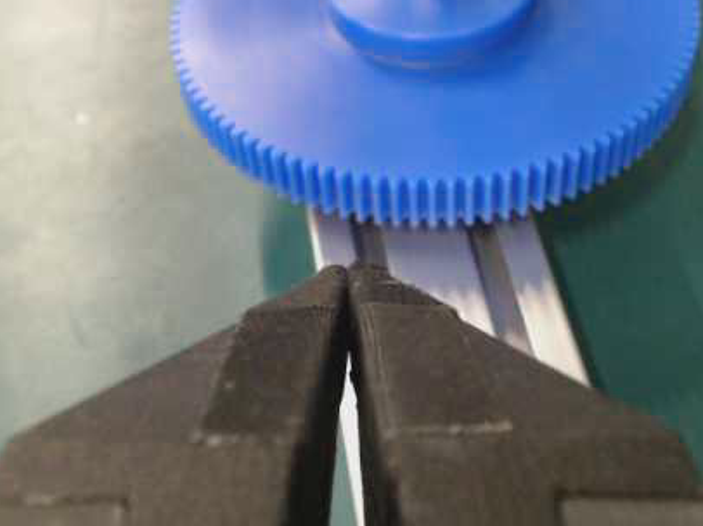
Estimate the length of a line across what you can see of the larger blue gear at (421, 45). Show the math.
Real size ~ 14.3 cm
Edge pixels: (172, 45), (696, 45)
Size in the image = 696 - 172 = 524 px
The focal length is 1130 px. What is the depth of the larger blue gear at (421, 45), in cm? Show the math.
Distance = focal length * real size / size in the image = 1130 * 14.3 / 524 = 30.8 cm
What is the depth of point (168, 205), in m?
0.35
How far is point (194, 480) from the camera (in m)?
0.08
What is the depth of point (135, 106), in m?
0.38
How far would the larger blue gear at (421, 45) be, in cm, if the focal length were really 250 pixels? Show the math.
Distance = focal length * real size / size in the image = 250 * 14.3 / 524 = 6.8 cm
